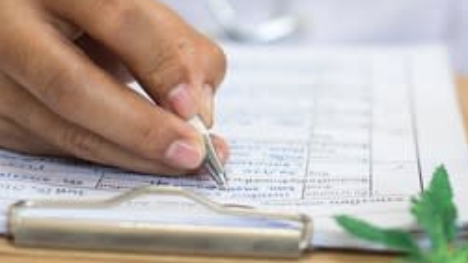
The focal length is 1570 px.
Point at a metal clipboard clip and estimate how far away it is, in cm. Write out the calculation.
Pixel: (161, 234)
Edge pixels: (12, 219), (310, 234)
Apparent size = √((310 − 12)² + (234 − 219)²) = 298 px
Actual size ≈ 9.9 cm
Distance = focal length × actual size / apparent size = 1570 × 9.9 / 298 = 52.2 cm
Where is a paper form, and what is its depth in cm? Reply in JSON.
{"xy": [261, 120], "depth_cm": 63.1}
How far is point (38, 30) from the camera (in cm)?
55.4
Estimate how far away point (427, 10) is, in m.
0.87
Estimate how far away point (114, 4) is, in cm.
54.5
